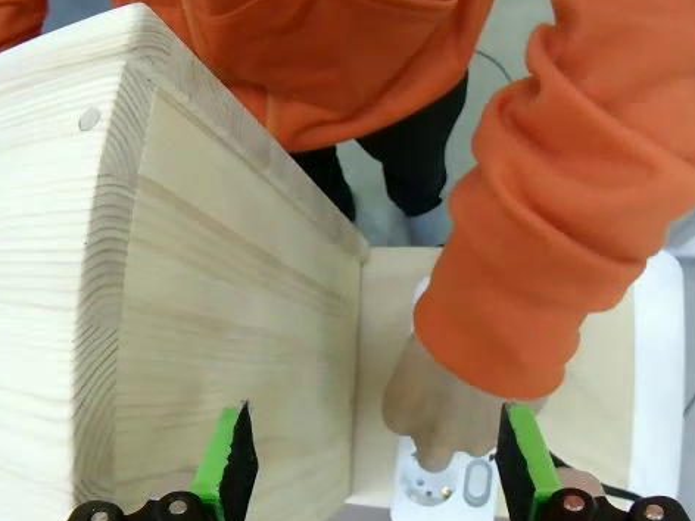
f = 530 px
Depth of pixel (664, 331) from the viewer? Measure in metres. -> 0.341 m
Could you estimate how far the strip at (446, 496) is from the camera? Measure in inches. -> 12.5 in
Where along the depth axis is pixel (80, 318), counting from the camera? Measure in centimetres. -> 12.3 cm
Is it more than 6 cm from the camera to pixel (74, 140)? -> yes
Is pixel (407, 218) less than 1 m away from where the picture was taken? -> no
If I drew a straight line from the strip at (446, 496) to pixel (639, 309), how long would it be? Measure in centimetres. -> 19.4 cm
